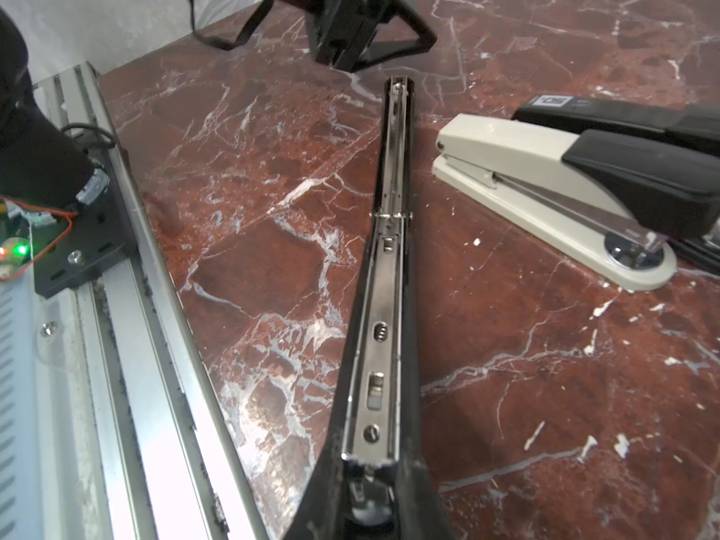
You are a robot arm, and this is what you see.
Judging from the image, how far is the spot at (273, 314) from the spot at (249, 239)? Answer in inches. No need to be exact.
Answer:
~3 inches
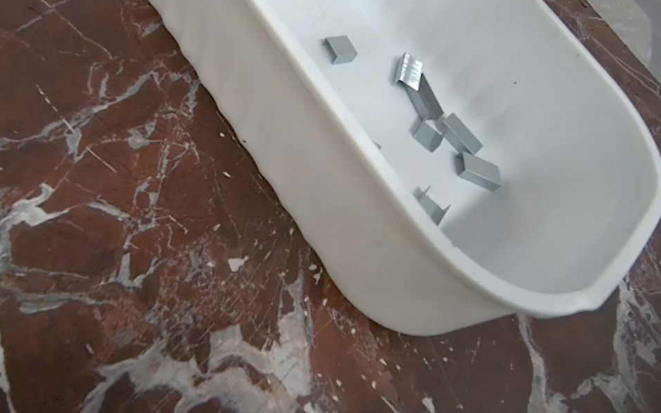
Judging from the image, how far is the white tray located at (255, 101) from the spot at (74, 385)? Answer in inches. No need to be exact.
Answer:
~4 inches
